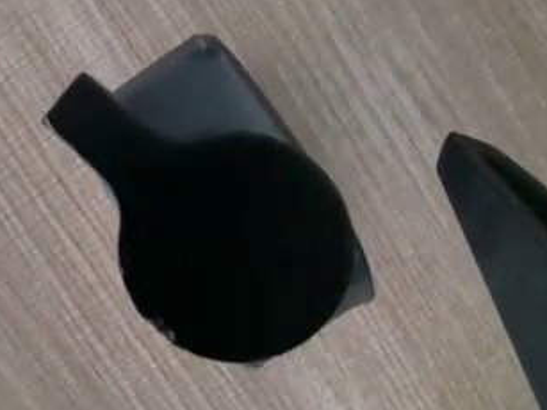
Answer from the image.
[INFO] the spot at 116,34 distance from lens (centimetres): 19.5
[INFO] the spot at 526,36 distance from viewpoint (centimetres): 21.0
[INFO] est. distance the spot at 75,401 to the spot at 116,34 (centimetres): 13.2
[INFO] the spot at 56,311 distance from lens (centimetres): 20.1
[INFO] 3D distance between the spot at 56,311 and the spot at 499,16 (centimetres): 18.2
[INFO] Euclidean the spot at 419,232–the spot at 526,36 (centimetres): 7.3
